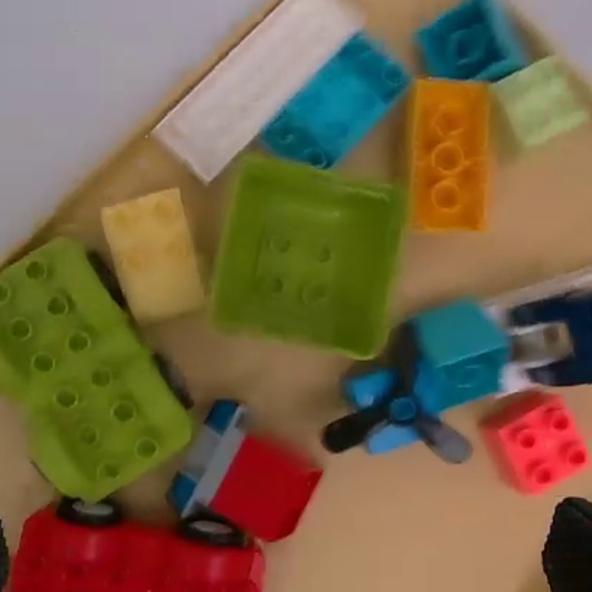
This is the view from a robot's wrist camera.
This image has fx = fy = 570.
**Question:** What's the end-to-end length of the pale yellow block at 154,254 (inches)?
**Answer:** 2.0 inches.

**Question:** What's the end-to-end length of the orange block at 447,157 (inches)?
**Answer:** 2.5 inches.

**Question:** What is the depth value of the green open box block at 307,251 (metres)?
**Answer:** 0.226 metres.

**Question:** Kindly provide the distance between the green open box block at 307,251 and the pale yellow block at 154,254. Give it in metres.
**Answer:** 0.062 metres.

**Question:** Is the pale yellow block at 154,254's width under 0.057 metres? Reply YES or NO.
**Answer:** YES.

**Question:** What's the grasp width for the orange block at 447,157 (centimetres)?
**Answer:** 3.5 centimetres.

